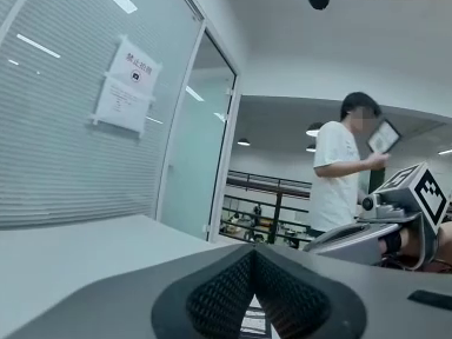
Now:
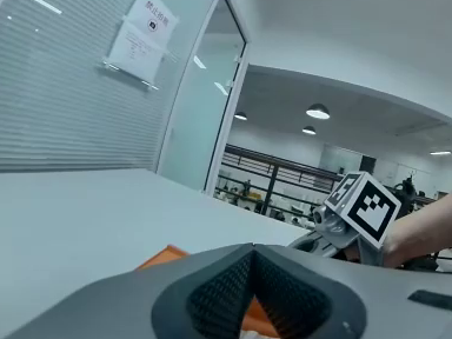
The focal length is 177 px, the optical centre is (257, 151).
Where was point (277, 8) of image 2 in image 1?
[263, 36]
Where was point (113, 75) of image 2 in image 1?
[102, 130]
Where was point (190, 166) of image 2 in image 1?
[192, 203]
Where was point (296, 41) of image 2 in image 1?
[285, 66]
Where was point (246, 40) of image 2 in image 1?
[236, 73]
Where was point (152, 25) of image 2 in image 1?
[135, 76]
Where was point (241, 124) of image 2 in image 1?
[245, 149]
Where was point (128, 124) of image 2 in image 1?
[123, 173]
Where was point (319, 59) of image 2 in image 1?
[310, 80]
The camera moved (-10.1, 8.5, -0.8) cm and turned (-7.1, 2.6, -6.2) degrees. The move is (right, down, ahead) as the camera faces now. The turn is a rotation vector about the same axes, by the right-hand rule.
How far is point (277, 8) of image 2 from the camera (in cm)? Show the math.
Same point in image 1: (263, 36)
Lens distortion: too large to triangulate
Depth: about 217.3 cm
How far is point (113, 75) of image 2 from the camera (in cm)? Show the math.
Same point in image 1: (102, 130)
Lens distortion: too large to triangulate
Depth: about 68.0 cm
